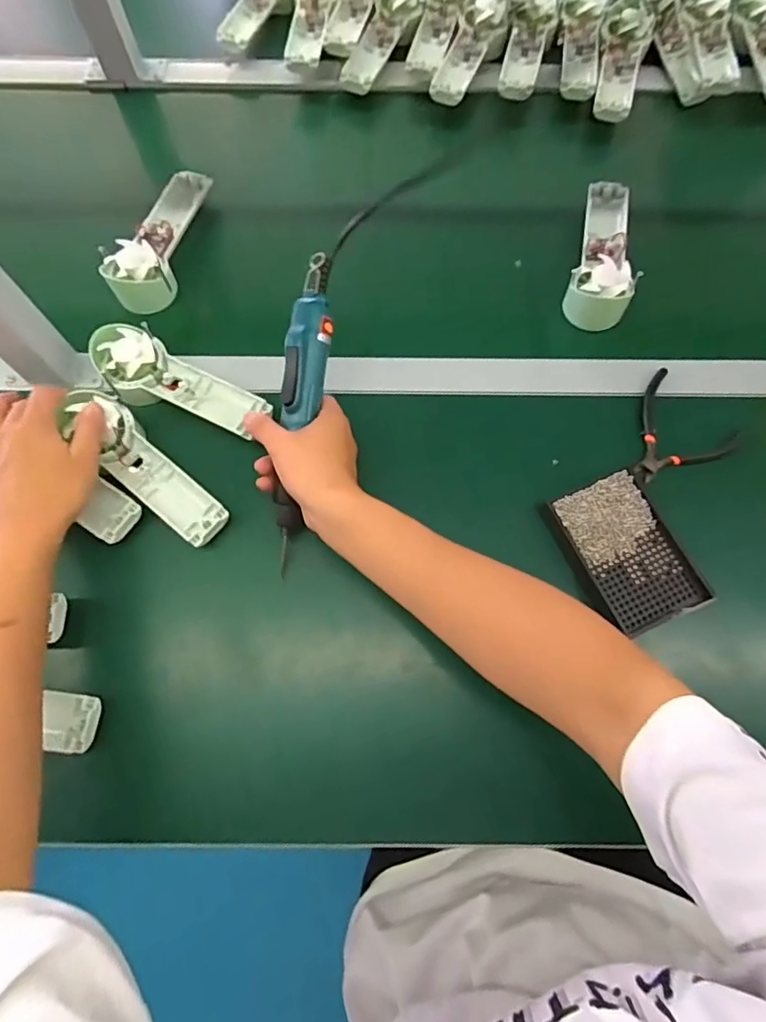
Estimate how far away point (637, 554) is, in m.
0.474
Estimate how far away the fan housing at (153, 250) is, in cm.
58.2
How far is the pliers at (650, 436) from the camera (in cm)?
53.1
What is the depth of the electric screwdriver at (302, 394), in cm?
47.2
